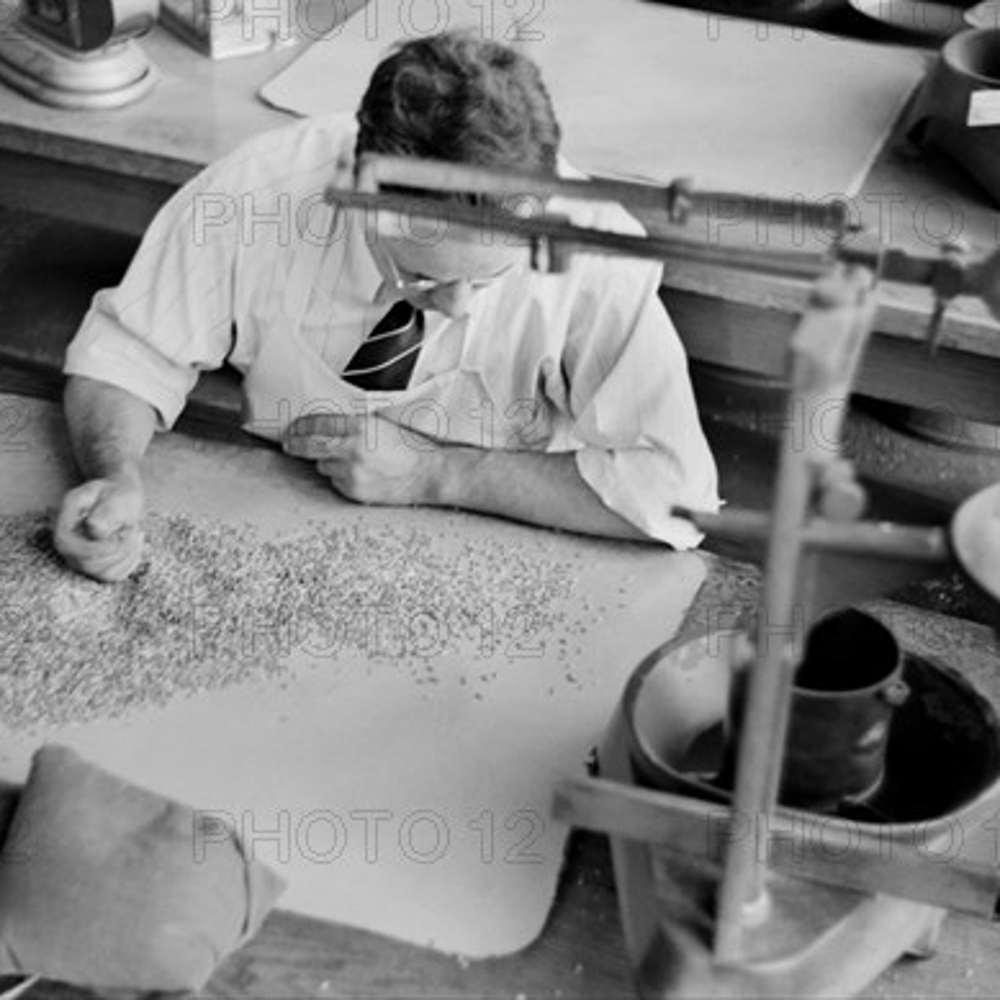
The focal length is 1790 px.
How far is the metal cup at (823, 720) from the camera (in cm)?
154.9
